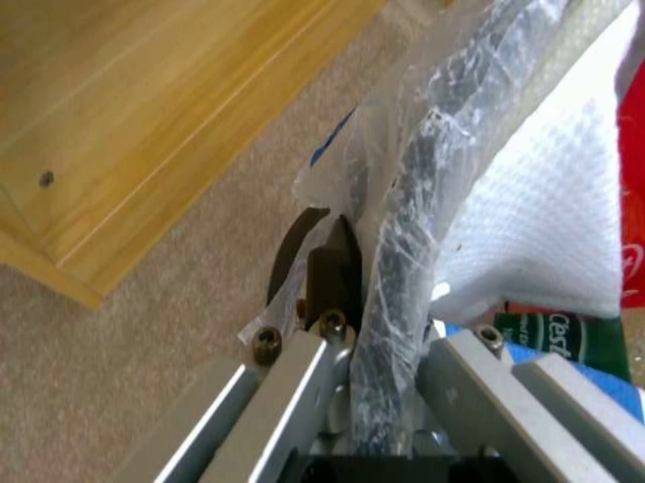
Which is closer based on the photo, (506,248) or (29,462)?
(506,248)

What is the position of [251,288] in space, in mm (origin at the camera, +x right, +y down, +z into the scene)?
(-83, 40, 394)

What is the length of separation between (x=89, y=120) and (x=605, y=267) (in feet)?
1.390

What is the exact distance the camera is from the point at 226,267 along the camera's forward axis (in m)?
0.397

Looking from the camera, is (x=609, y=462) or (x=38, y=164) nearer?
(x=609, y=462)

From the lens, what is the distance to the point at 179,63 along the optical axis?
0.374 meters

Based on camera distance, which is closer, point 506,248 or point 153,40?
point 506,248

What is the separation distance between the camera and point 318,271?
119 millimetres

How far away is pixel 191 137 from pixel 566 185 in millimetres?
335

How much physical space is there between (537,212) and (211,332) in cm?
34.0

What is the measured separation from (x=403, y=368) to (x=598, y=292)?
9.8 cm

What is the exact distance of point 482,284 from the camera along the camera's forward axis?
13.6cm

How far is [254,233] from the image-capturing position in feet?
1.358

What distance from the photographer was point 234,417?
0.266 ft

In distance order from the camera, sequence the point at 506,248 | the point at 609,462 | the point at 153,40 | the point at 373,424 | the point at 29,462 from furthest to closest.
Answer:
the point at 153,40
the point at 29,462
the point at 506,248
the point at 373,424
the point at 609,462

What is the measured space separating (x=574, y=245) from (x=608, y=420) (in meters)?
0.066

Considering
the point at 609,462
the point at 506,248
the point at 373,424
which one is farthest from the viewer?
the point at 506,248

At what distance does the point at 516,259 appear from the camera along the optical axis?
12.5 cm

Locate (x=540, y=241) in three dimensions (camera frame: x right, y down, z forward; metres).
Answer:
(0.079, -0.001, 0.118)

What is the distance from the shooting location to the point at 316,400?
89 millimetres

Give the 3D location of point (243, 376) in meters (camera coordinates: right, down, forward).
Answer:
(-0.020, 0.026, 0.085)

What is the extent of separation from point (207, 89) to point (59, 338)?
26.0 cm

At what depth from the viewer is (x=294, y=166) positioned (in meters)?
0.449
